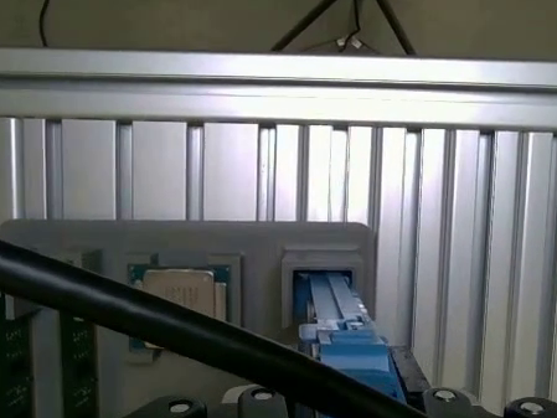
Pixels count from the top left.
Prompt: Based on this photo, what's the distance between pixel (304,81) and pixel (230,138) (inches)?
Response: Around 2.0 inches, point to point.

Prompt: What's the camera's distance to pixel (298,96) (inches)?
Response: The depth is 10.6 inches.

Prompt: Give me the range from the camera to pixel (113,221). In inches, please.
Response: Its depth is about 10.6 inches.

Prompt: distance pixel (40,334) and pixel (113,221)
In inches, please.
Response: Around 3.0 inches.

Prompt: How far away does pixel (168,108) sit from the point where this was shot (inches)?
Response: It's 10.8 inches away.

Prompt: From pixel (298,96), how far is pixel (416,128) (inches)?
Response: I get 2.6 inches.

